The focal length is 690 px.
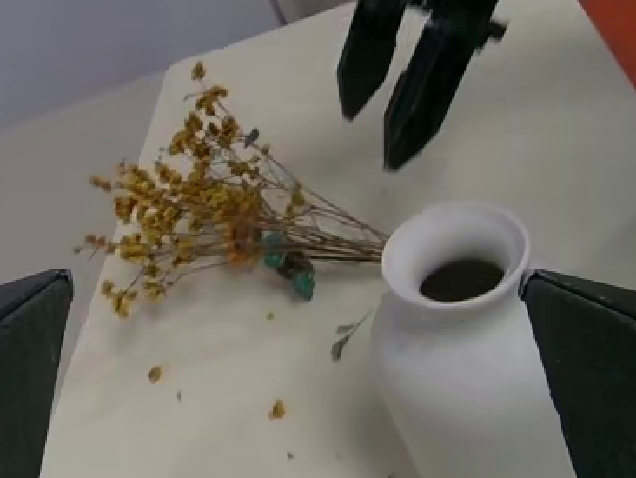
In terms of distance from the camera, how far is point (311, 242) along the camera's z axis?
0.424 metres

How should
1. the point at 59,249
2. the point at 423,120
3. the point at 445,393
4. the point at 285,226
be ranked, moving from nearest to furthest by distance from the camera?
the point at 445,393 < the point at 423,120 < the point at 285,226 < the point at 59,249

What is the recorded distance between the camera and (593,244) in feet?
1.247

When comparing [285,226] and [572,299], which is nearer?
[572,299]

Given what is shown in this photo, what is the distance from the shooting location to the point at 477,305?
0.208 meters

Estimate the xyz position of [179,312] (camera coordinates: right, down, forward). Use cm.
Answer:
(-9.1, 4.9, 44.5)

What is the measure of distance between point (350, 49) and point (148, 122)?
343mm

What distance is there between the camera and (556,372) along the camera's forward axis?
0.098 metres

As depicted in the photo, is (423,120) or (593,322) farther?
(423,120)

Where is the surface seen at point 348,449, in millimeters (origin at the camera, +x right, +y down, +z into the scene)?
(14, 102, 333)

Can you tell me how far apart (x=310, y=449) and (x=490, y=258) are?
0.159 m

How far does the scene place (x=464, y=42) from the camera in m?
0.335

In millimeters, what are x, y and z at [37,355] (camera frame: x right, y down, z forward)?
(-35, 15, 82)

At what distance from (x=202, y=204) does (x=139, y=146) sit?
23.6 cm

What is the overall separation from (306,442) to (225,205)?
0.158 meters

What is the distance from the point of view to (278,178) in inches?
20.32

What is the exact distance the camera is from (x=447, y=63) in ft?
1.099

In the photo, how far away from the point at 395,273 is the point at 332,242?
0.204 meters

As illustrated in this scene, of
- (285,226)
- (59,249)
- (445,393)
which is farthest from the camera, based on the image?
(59,249)

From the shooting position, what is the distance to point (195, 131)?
18.45 inches

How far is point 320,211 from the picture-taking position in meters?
0.471

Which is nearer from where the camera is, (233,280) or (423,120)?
(423,120)
